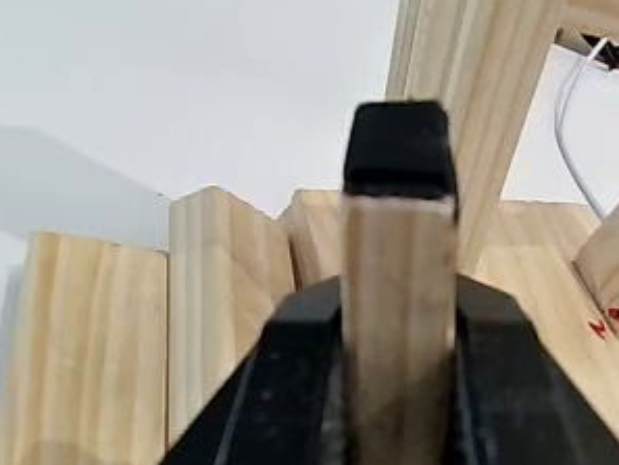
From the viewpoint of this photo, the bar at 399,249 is 0.064m away.
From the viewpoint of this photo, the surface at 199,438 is 0.065m away.
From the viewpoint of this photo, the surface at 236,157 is 0.265m away.
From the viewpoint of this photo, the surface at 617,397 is 0.196m away.
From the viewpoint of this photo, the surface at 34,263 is 0.182m away.
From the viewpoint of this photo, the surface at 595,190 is 0.337m away.
